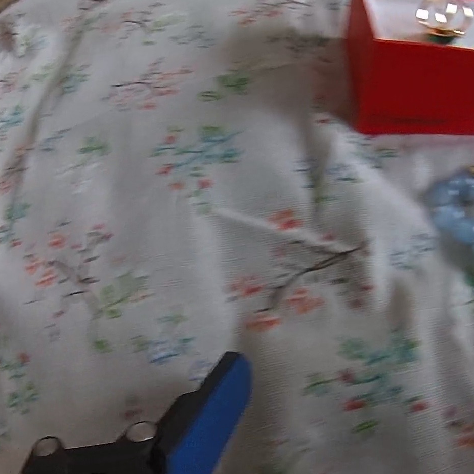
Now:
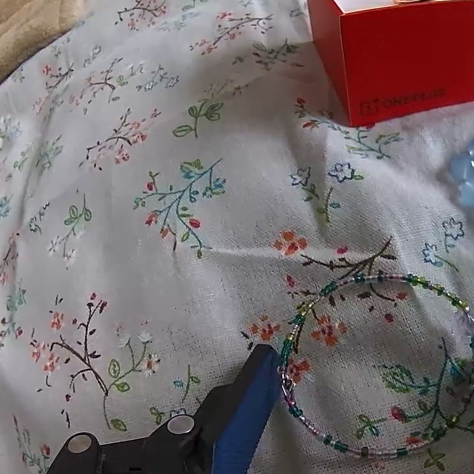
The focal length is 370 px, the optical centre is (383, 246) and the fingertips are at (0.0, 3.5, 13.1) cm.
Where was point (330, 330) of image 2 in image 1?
[302, 301]
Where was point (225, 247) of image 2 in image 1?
[228, 210]
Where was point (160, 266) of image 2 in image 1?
[165, 214]
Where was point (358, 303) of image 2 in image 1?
[331, 285]
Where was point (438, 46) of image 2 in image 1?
[453, 85]
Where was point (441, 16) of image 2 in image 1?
[461, 61]
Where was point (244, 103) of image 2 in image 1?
[270, 85]
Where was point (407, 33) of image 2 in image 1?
[427, 69]
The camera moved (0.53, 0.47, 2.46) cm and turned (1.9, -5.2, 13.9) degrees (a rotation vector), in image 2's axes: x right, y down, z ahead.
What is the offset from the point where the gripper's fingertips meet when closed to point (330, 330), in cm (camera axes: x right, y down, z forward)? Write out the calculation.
Match in image 1: (302, 301)
Lens distortion: small
Without the rotation = (302, 301) rotated by (-1.9, 5.2, -13.9) degrees = (353, 326)
Disparity in x = 353 − 330 = 23 px
Pixels from centre = 353 − 383 = -30 px
Depth = (focal length × move right − pixels from centre × move ahead) ÷ disparity = (370 × 0.53 − (-30) × 2.46) ÷ 23 = (196.1 − (-73.8)) ÷ 23 = 269.9 ÷ 23 = 11.7 cm
Right of the camera = (x − centre x) × depth ÷ focal length = (330 − 383) × 11.7 ÷ 370 = -1.7 cm
Down from the camera = (y − centre y) × depth ÷ focal length = (330 − 246) × 11.7 ÷ 370 = 2.7 cm
Offset = (right, down, depth) − fingertips = (-1.7, 2.7, 11.7) − (0.0, 3.5, 13.1) = (-1.7, -0.8, -1.4) cm
Between the fingers? maybe
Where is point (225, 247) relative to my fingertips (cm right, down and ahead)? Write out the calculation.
Match in image 1: (228, 210)
Lens distortion: large, but it mostly cancels out here
Without the rotation = (228, 210) rotated by (-1.9, 5.2, -13.9) degrees = (264, 256)
Disparity in x = 264 − 225 = 39 px
Pixels from centre = 264 − 383 = -119 px
Depth = (focal length × move right − pixels from centre × move ahead) ÷ disparity = (370 × 0.53 − (-119) × 2.46) ÷ 39 = (196.1 − (-292.74)) ÷ 39 = 488.84 ÷ 39 = 12.5 cm
Right of the camera ≈ -5.7 cm
Down from the camera ≈ 0.0 cm
Offset = (right, down, depth) − fingertips = (-5.7, 0.0, 12.5) − (0.0, 3.5, 13.1) = (-5.7, -3.5, -0.6) cm
Between the fingers? no
